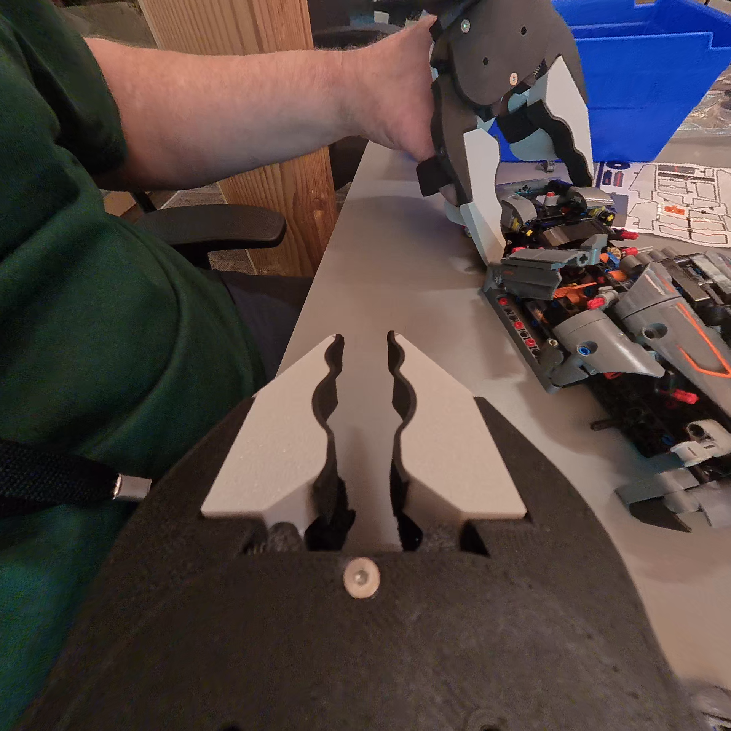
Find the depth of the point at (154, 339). 16.5 centimeters
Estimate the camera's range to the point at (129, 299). 15.9 centimeters
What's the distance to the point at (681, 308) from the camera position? 14.3 centimeters
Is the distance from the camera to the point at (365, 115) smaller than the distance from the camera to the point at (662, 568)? Nope
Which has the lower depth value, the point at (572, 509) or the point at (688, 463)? The point at (572, 509)
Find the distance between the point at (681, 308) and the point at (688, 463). 7.0 centimeters
